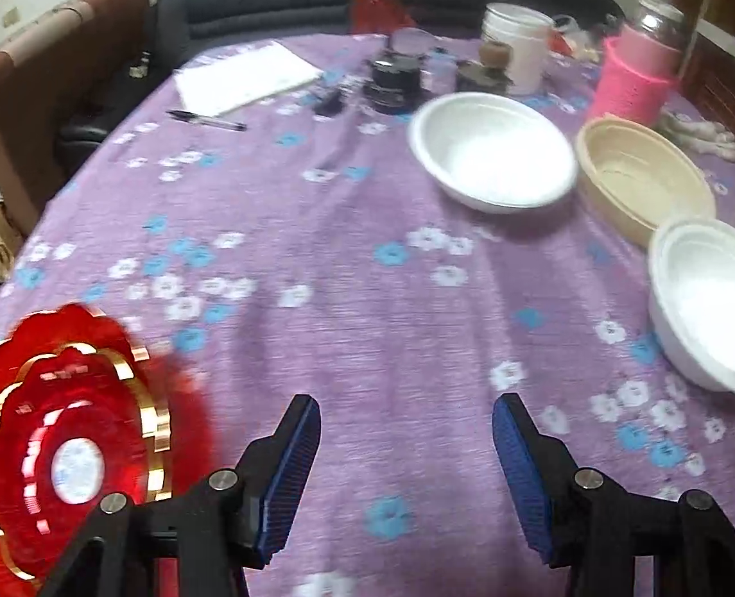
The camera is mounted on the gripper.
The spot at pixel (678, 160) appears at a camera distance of 27.8 cm.
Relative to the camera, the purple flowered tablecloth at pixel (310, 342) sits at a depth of 23.6 cm.
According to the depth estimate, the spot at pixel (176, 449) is 19.6 cm from the camera.
